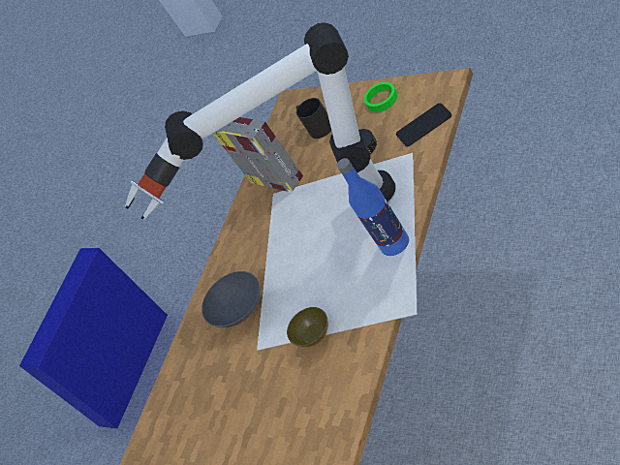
Question: Can you tell if the mug @ (314,117) is closer to the camera than the bowl @ (307,327)?
Answer: No.

Question: How far from the camera would you say the phone @ (423,124) is? Report lengths in m.
Answer: That's 2.45 meters.

Question: What is the distance between the point at (338,39) and the phone @ (423,124), measured point to point? Report lengths in m.
Answer: Around 0.51 meters, point to point.

Question: Depth to the point at (77,335), please. Report lengths in m.
Answer: Depth: 3.36 meters.

